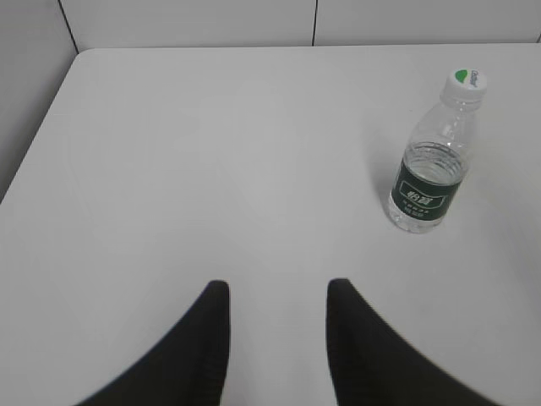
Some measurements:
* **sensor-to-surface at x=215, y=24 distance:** 27.1 inches
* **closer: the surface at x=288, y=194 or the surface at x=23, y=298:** the surface at x=23, y=298
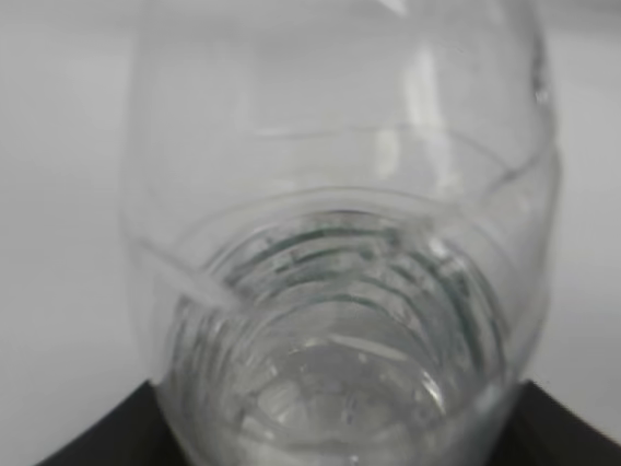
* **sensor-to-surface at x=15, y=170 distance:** 10.2 inches
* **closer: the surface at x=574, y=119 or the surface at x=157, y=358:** the surface at x=157, y=358
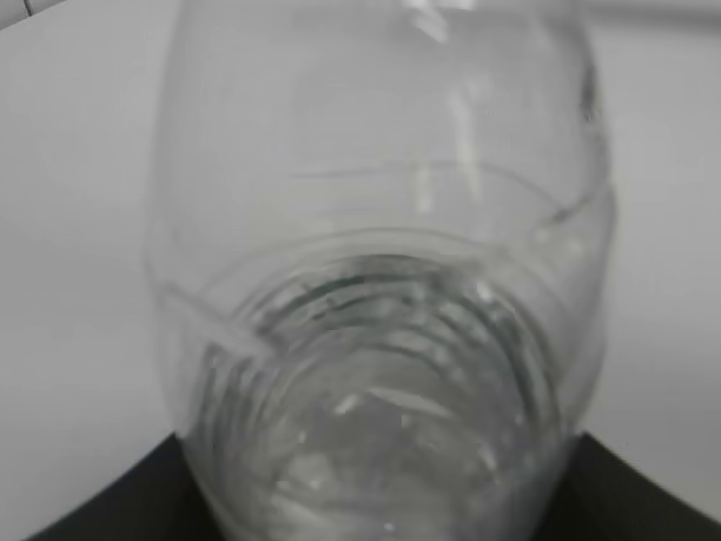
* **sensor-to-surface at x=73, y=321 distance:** 8.6 inches
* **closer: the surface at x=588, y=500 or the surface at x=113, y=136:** the surface at x=588, y=500
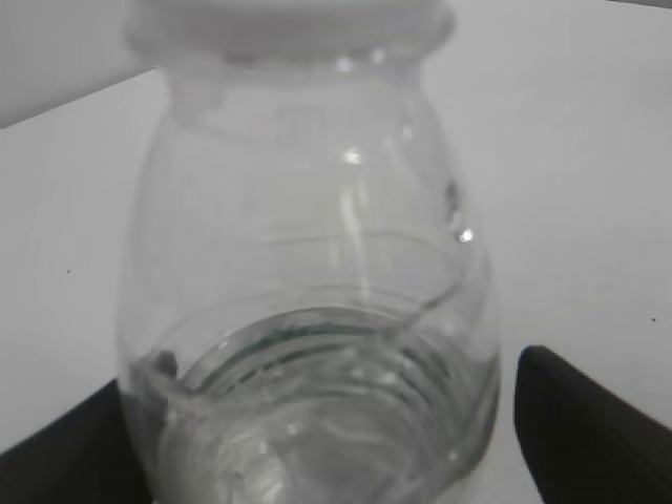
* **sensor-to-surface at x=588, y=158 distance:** 12.3 inches
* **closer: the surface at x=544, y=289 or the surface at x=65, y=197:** the surface at x=544, y=289
